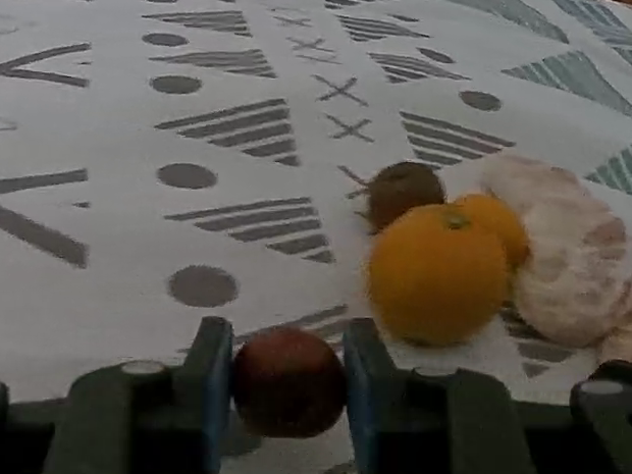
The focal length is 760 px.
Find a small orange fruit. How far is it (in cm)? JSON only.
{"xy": [438, 274], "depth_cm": 18.9}
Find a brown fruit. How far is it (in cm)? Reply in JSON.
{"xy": [285, 370], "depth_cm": 12.8}
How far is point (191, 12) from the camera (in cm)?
34.4
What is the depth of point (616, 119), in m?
0.345
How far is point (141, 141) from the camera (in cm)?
24.8
